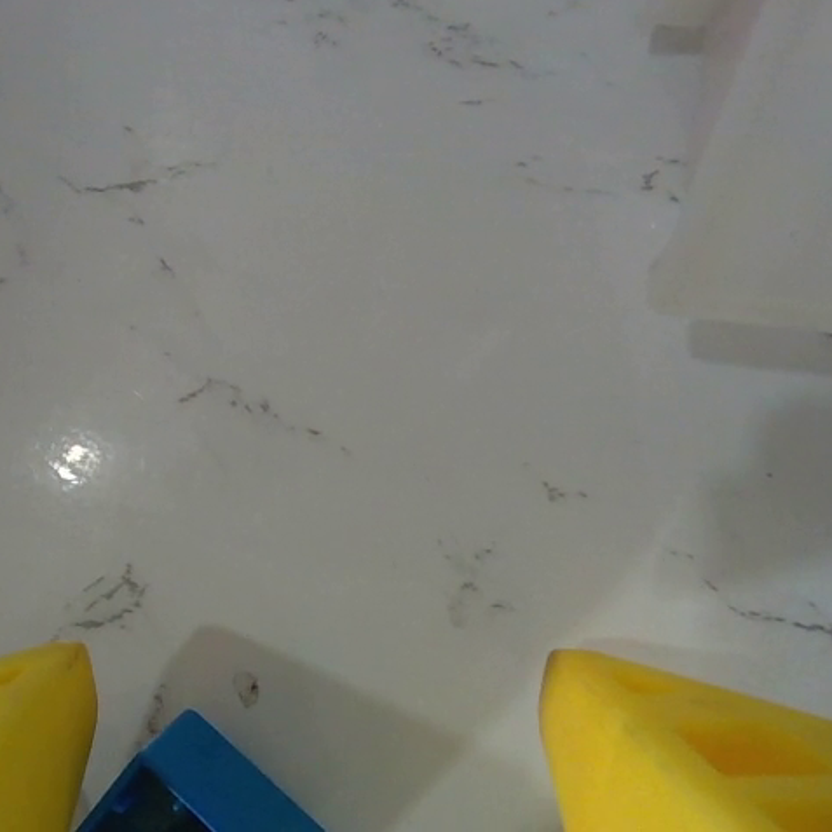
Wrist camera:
Find the distance between the blue lego and the camera. [centimetres]
Around 8.5 centimeters.
Would a move to the left bring the gripper in line with the blue lego?
Yep.
In the picture from the camera on the wrist, what's the up/down difference between the blue lego and the gripper's direction line in centimetres?
Down by 0.5 centimeters.
